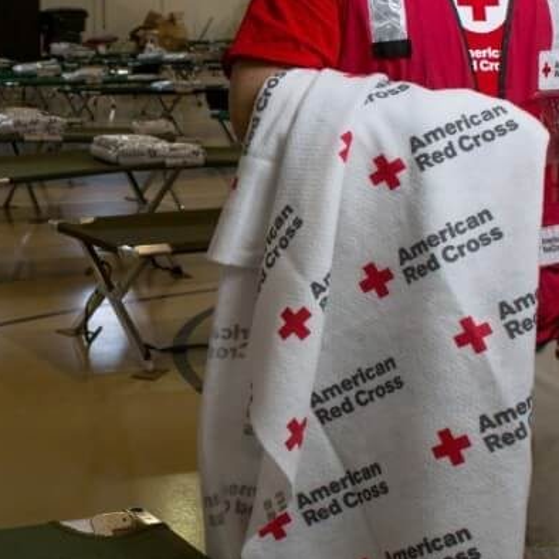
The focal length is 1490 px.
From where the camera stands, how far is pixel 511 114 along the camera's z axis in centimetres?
193

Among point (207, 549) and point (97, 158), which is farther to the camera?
point (97, 158)

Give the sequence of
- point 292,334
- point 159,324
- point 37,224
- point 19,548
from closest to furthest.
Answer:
point 292,334, point 19,548, point 159,324, point 37,224

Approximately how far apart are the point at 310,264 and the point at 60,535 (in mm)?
742

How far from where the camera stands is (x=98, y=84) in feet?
39.2

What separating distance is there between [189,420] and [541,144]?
286 cm

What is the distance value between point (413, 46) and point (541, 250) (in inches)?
14.5

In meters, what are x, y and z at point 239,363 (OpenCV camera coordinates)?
(-0.05, 0.11, 2.02)

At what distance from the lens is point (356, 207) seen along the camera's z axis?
192 cm

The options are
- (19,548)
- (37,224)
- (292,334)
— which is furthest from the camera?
(37,224)

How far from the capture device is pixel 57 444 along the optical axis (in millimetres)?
4387

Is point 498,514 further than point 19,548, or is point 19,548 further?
point 19,548

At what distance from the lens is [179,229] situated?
551 cm

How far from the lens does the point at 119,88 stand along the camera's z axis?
1180 cm

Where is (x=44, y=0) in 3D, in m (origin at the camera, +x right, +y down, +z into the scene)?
(-3.80, -4.53, 24.47)

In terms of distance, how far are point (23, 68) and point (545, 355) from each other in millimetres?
11522

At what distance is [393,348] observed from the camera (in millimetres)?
1941

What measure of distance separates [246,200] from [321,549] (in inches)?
19.1

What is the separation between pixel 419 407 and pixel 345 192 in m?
0.30

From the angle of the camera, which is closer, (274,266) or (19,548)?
(274,266)

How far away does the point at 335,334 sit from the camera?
1961 millimetres

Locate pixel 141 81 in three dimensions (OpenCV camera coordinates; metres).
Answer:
(-1.12, -1.61, 12.17)

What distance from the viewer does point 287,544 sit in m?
2.02
